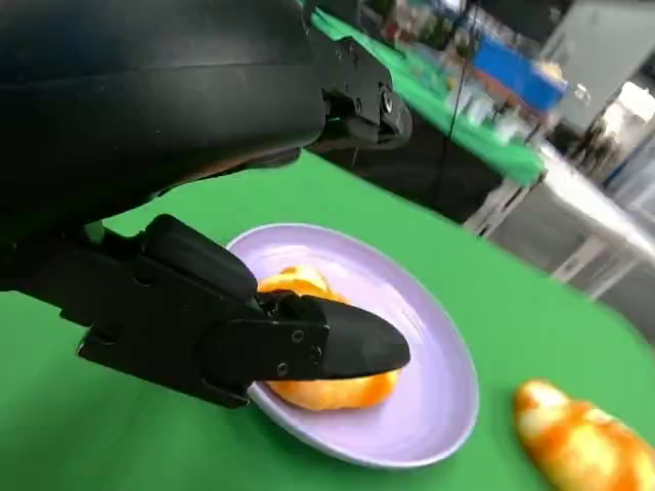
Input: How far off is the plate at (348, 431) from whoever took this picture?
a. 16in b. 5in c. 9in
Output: c
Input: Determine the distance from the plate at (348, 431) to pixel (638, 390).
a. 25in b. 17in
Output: b
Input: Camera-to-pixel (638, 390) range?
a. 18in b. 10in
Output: a
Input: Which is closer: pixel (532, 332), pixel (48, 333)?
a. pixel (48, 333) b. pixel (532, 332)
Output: a
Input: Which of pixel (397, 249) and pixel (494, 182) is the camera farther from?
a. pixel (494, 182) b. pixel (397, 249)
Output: a
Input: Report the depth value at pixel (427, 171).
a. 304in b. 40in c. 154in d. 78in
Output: b
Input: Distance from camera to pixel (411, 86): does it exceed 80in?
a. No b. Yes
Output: a
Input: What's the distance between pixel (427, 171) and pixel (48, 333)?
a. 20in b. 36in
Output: b
